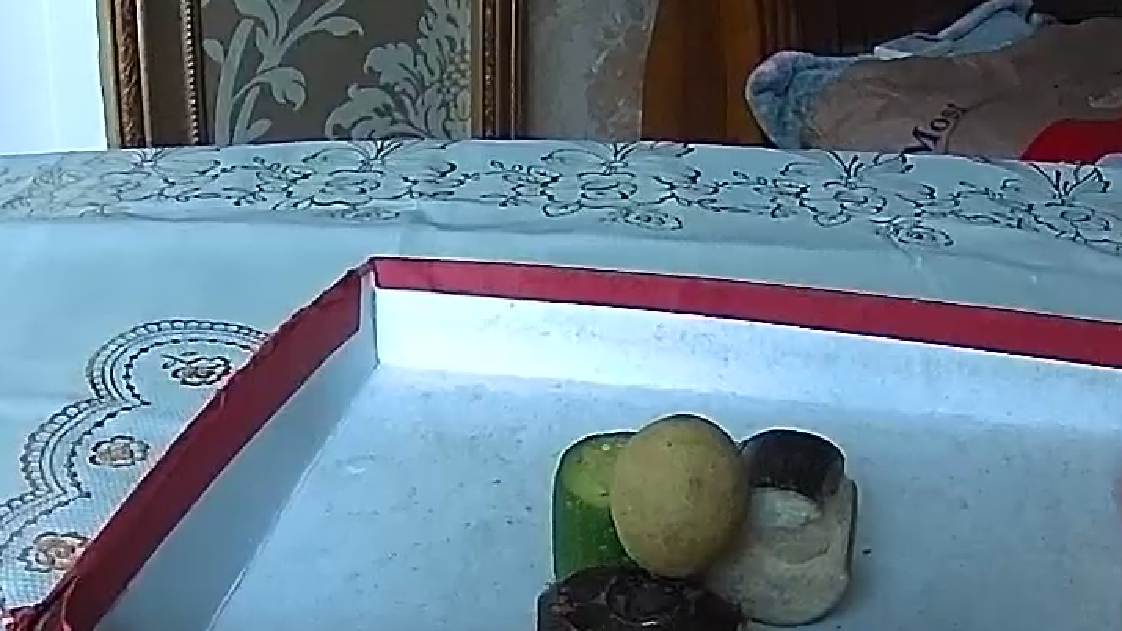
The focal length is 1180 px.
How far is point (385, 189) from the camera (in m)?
0.535
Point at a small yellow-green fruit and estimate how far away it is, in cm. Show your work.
Location: (680, 471)
Opposite edges: (679, 415), (679, 576)
Size in pixels = 576 - 415 = 161 px
Actual size ≈ 3.2 cm
Depth = focal length * actual size / size in pixels = 1180 * 3.2 / 161 = 23.5 cm
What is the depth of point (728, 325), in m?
0.344
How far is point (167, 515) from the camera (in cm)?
24.3
